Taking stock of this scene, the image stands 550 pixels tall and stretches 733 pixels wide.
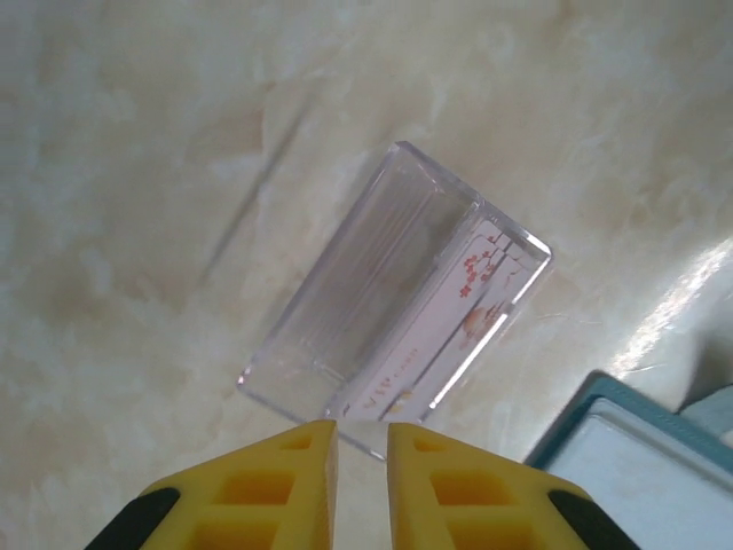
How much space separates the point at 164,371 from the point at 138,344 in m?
0.02

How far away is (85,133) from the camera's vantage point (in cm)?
21.6

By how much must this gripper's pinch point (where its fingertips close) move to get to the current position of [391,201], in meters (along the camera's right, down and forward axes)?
(0.014, -0.069, 0.111)

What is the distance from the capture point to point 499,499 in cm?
6.7

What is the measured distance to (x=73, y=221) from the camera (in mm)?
225

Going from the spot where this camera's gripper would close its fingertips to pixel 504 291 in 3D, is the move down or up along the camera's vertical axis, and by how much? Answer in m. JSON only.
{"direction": "up", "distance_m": 0.029}

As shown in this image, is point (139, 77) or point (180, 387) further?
point (180, 387)

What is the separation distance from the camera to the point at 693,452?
0.20 metres

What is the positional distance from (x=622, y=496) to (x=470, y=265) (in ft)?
0.43

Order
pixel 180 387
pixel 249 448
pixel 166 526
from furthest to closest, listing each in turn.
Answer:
pixel 180 387 → pixel 249 448 → pixel 166 526

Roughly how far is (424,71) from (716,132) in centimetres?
12.4

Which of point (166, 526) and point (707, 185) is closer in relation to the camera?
point (166, 526)

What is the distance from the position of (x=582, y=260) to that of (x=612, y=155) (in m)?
0.05

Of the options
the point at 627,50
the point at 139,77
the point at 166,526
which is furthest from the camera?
the point at 139,77

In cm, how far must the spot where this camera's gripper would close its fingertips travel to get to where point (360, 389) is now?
7.9

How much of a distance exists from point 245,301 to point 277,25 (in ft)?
0.42

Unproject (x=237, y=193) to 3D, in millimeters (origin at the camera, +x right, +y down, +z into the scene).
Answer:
(-57, -40, 212)

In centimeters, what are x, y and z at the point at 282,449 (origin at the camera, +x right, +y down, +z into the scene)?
(-1.3, 2.9, 7.7)

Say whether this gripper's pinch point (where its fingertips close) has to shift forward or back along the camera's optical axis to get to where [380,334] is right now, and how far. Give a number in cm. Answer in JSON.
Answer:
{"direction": "forward", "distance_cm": 12.2}

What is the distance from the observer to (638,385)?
8.08 inches

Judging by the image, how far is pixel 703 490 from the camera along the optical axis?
0.656 ft

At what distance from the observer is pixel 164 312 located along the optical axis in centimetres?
22.7

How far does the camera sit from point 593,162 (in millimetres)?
192

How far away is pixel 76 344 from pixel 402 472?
0.23 meters

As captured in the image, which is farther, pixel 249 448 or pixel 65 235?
pixel 65 235

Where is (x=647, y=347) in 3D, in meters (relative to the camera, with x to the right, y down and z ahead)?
(0.131, 0.031, 0.202)

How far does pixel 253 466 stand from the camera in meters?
0.07
